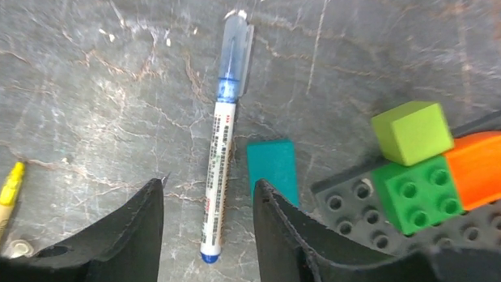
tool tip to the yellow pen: 12.6 cm.
